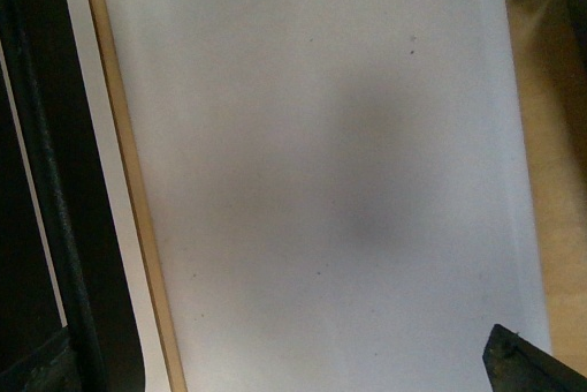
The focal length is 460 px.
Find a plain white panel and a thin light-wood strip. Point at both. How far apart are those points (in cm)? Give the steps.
Plain white panel: at (317, 198), depth ≈ 25.5 cm
Thin light-wood strip: at (138, 198), depth ≈ 29.3 cm
Difference in the image plane ≈ 10.8 cm
Depth difference = 29.3 - 25.5 = 3.8 cm
Distance = sqrt(difference in the image plane^2 + depth difference^2) = sqrt(10.8^2 + 3.8^2) = 11.4 cm
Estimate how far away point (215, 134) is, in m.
0.27
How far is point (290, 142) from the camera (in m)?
0.26
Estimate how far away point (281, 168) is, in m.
0.26
